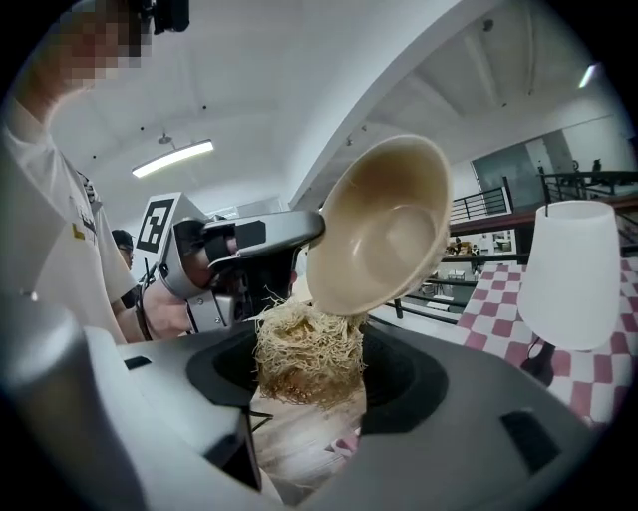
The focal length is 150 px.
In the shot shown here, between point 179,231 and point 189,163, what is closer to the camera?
point 179,231

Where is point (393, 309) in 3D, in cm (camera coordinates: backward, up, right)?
(-154.5, -67.9, 87.5)

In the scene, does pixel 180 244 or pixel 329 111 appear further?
pixel 329 111

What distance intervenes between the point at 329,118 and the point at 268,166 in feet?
6.948

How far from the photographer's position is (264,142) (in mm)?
2668

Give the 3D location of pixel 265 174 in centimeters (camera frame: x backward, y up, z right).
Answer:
(-297.4, 165.1, -110.0)

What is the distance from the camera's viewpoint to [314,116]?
57.74 inches

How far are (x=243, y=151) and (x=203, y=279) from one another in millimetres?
3595

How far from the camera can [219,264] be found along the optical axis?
0.383 ft

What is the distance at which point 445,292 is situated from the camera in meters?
4.904

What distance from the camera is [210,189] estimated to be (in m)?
2.624

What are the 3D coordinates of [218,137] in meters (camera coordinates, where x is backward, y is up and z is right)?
(-2.048, 2.038, -1.758)

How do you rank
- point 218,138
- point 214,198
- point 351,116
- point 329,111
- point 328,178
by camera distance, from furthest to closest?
point 328,178 → point 214,198 → point 218,138 → point 329,111 → point 351,116

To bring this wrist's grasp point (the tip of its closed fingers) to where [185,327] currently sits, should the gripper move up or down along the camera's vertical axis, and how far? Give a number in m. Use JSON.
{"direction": "down", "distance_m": 0.023}

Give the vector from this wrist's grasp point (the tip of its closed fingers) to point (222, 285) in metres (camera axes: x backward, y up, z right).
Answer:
(-0.020, 0.020, -0.081)

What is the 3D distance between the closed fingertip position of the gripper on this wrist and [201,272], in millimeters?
99

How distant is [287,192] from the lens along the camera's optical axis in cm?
308.7

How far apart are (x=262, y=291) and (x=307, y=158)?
7.443 feet

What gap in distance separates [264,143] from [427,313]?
3.877m

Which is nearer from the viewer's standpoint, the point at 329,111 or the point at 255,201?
the point at 329,111

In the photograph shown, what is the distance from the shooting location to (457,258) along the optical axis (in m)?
0.813

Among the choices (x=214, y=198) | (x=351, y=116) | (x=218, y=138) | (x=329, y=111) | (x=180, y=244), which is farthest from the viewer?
(x=214, y=198)

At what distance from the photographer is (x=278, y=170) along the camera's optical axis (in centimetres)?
305.3

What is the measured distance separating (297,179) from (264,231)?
267.2cm

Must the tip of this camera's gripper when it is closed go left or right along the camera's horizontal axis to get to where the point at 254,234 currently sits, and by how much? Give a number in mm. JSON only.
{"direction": "left", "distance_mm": 42}

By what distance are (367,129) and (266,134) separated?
2.629 metres

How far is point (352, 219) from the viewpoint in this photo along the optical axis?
0.447 ft
